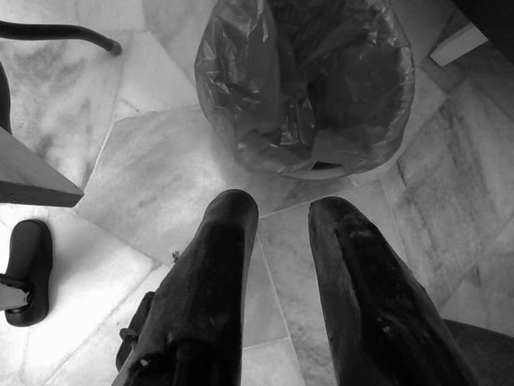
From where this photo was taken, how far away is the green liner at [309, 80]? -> Somewhere near 58.5 cm.
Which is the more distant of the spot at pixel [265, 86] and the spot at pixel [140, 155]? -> The farther one is the spot at pixel [140, 155].
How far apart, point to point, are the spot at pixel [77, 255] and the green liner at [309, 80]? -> Approximately 54.6 cm.
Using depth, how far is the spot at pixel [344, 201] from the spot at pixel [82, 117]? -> Approximately 66.4 cm.
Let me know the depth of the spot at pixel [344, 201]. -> About 9.7 cm from the camera.
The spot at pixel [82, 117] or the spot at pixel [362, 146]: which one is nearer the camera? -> The spot at pixel [362, 146] is nearer the lens.
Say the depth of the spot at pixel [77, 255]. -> 62.1 cm or so.
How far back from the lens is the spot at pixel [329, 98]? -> It's 57.1 cm away.
